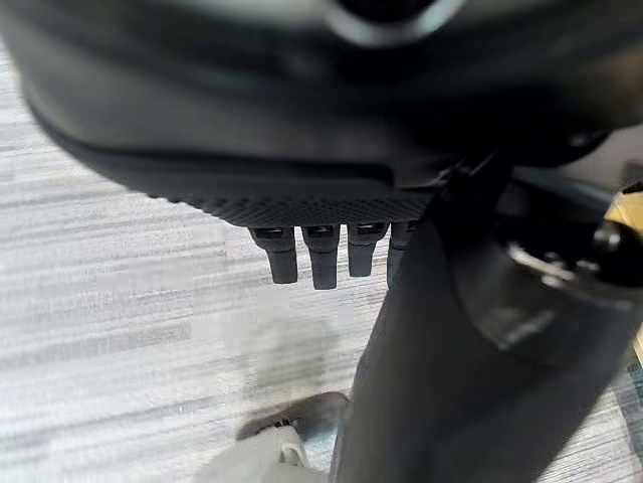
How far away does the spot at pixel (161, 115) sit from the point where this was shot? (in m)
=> 0.053 meters
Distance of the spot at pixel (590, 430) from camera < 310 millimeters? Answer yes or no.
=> no
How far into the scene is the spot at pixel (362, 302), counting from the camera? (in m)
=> 0.563 meters
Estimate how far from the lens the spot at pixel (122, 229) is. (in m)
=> 0.541 meters
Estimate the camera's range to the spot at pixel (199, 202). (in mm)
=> 77 millimeters
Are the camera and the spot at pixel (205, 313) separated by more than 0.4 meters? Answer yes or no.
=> yes
